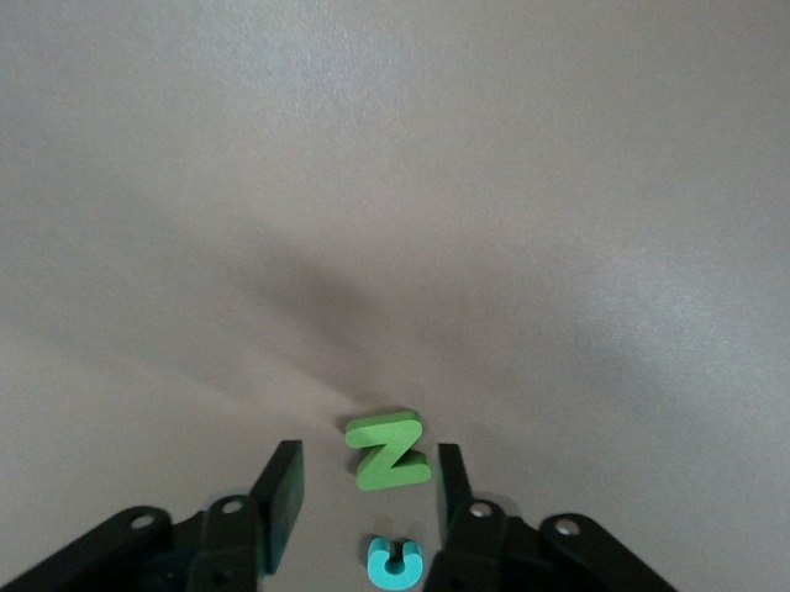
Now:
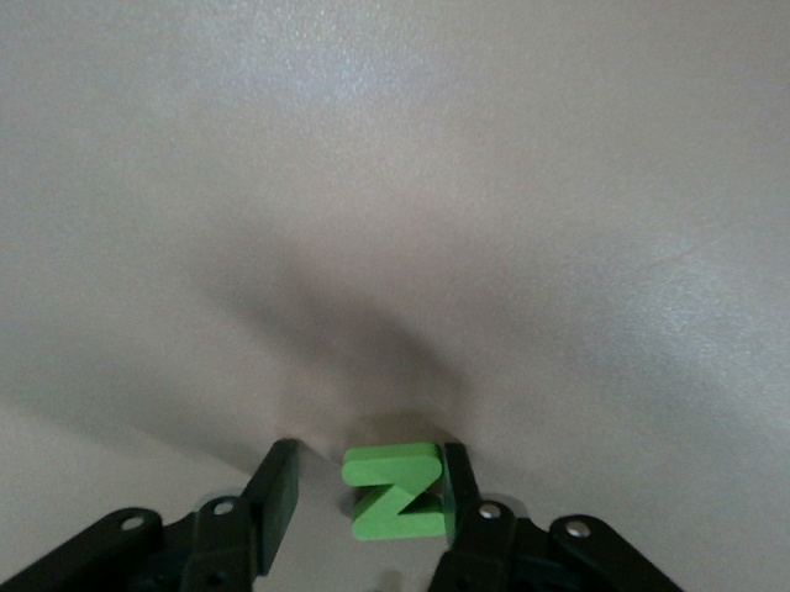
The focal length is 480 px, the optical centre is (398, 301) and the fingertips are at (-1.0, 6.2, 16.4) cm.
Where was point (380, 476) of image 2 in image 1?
[375, 439]
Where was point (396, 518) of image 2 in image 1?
[390, 471]
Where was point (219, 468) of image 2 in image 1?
[235, 424]
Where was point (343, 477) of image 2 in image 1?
[346, 442]
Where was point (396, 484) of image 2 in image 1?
[388, 443]
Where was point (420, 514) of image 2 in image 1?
[409, 466]
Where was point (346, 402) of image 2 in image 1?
[344, 377]
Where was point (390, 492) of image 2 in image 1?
[384, 451]
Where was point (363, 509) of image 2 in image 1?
[362, 467]
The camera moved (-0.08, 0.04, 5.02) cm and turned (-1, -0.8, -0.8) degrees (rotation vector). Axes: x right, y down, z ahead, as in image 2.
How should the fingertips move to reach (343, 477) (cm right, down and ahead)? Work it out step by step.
Match in image 1: (346, 442)
Lens distortion: small
With the camera's turn undone = (346, 442) rotated by (1, 0.8, 0.8) degrees = (351, 432)
Shift in y = 432 - 477 = -45 px
Pixels from centre = 432 - 301 = 131 px
Depth = (focal length * move down - pixels from centre * move ahead) / shift = (480 * 0.04 - 131 * 5.02) / (-45) = (19.2 - 657.62) / (-45) = -638.42 / (-45) = 14.2 cm
Right of the camera = (x - centre x) * depth / focal length = (343 - 398) * 14.2 / 480 = -1.6 cm
Down from the camera = (y - centre y) * depth / focal length = (477 - 301) * 14.2 / 480 = 5.2 cm
From the fingertips = (right, down, depth) - fingertips = (-1.6, 5.2, 14.2) - (-1.0, 6.2, 16.4) = (-0.6, -1.0, -2.2) cm
Is that point where the fingertips would close? maybe
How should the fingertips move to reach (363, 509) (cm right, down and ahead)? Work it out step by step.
Match in image 1: (362, 467)
Lens distortion: small
With the camera's turn undone = (362, 467) rotated by (1, 0.8, 0.8) degrees = (367, 457)
Shift in y = 457 - 509 = -52 px
Pixels from centre = 457 - 301 = 156 px
Depth = (focal length * move down - pixels from centre * move ahead) / shift = (480 * 0.04 - 156 * 5.02) / (-52) = (19.2 - 783.12) / (-52) = -763.92 / (-52) = 14.7 cm
Right of the camera = (x - centre x) * depth / focal length = (363 - 398) * 14.7 / 480 = -1.1 cm
Down from the camera = (y - centre y) * depth / focal length = (509 - 301) * 14.7 / 480 = 6.4 cm
From the fingertips = (right, down, depth) - fingertips = (-1.1, 6.4, 14.7) - (-1.0, 6.2, 16.4) = (-0.1, 0.2, -1.7) cm
Is that point where the fingertips would close? yes
